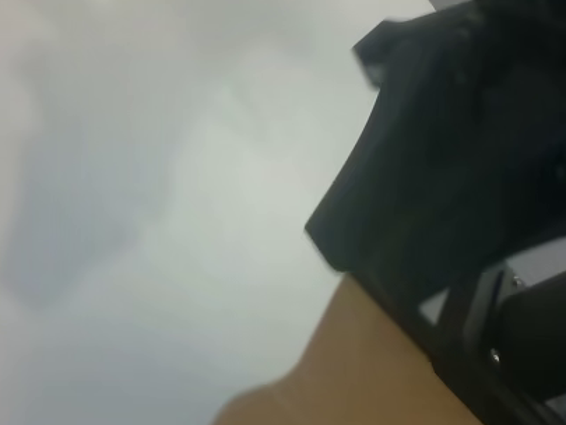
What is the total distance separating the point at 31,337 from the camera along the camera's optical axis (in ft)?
1.07

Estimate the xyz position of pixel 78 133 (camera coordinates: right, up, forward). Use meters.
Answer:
(-0.090, 0.035, 0.384)

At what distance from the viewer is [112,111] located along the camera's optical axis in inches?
15.85

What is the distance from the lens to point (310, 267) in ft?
1.47

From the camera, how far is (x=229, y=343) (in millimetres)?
389

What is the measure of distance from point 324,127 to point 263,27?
0.07m

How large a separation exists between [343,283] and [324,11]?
196 millimetres

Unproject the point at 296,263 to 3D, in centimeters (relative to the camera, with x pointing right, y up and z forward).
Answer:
(0.7, -2.7, 44.4)

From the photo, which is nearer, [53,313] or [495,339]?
[53,313]

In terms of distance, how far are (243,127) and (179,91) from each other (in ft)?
0.14

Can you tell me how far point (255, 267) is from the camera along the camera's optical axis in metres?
0.42

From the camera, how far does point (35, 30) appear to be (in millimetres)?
394

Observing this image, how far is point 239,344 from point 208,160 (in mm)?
97

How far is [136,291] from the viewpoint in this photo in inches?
14.45

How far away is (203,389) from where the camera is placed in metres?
0.37

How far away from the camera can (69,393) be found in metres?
0.33

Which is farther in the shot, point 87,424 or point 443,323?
point 443,323

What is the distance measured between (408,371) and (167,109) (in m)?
0.19

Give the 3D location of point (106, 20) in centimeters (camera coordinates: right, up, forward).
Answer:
(-8.5, 9.3, 42.5)

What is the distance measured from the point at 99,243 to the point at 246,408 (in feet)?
0.32
